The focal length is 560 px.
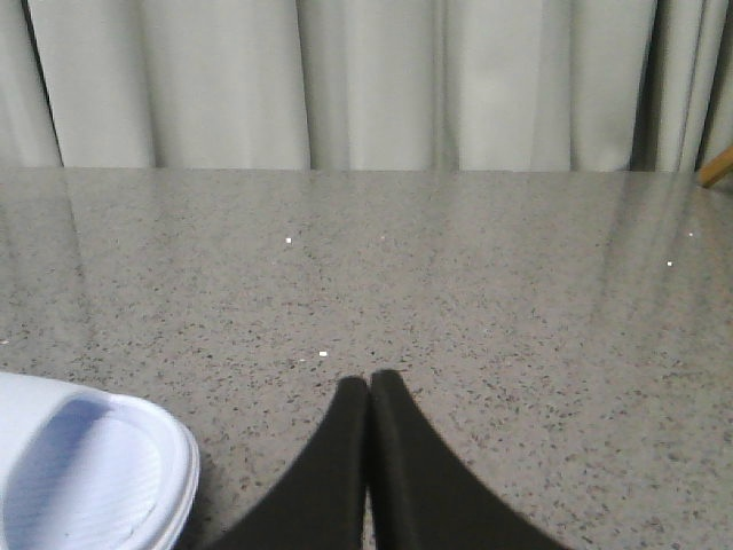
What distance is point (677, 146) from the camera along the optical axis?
0.624 meters

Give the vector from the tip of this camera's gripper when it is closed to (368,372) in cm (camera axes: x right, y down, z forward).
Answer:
(-0.2, 2.2, 16.0)

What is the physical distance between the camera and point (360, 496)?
7.2cm

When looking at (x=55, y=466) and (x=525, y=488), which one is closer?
(x=55, y=466)

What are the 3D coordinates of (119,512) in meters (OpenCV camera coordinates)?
(-0.078, 0.077, 0.175)

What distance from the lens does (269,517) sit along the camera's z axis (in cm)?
6.7

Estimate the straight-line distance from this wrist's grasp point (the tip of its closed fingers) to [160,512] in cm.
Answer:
8.9

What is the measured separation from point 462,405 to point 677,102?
1.662ft

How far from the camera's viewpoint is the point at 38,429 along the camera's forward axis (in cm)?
18.1

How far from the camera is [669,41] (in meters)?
0.584

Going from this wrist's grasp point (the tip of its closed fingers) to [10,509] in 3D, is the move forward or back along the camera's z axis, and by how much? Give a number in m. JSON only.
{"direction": "forward", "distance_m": 0.044}

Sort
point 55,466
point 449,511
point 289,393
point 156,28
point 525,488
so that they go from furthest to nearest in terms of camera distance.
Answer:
1. point 156,28
2. point 289,393
3. point 525,488
4. point 55,466
5. point 449,511

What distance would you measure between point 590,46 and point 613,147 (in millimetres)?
113

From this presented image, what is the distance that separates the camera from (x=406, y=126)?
0.609 metres

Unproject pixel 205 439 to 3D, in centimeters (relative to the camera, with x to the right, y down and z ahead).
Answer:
(-6.9, 7.3, 23.5)

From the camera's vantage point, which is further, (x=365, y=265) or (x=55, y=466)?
(x=365, y=265)

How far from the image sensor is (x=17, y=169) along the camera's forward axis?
60.3 centimetres

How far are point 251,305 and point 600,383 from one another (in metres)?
0.198

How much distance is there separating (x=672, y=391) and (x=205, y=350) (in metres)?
0.232

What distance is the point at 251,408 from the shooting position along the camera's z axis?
252 millimetres

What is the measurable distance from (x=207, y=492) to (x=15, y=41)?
559 millimetres

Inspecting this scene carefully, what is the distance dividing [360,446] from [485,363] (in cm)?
21.1

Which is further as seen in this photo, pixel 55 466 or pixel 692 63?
pixel 692 63

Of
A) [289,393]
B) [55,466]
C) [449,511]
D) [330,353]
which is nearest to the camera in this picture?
[449,511]

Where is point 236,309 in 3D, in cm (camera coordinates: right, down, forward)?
(-8.0, 2.8, 33.3)

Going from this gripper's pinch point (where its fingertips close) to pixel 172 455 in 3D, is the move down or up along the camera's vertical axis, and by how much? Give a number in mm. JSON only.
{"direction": "down", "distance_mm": 33}

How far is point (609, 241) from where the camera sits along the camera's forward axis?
443mm
